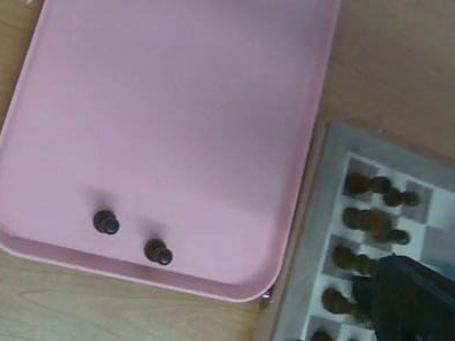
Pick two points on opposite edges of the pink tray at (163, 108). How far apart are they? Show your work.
Physical span ≈ 22.0 cm
Edges: (35, 35), (315, 113)
Span in the image = sqrt((315 - 35)^2 + (113 - 35)^2) = 291 px
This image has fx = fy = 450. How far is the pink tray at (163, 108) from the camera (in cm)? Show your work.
Distance from the camera = focal length * physical span / span in the image = 450 * 22.0 / 291 = 34.0 cm
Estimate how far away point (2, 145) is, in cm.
28.9
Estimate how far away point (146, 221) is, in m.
0.32
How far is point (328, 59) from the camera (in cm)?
37.8
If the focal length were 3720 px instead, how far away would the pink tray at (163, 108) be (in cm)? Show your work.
Distance from the camera = focal length * physical span / span in the image = 3720 * 22.0 / 291 = 281.2 cm
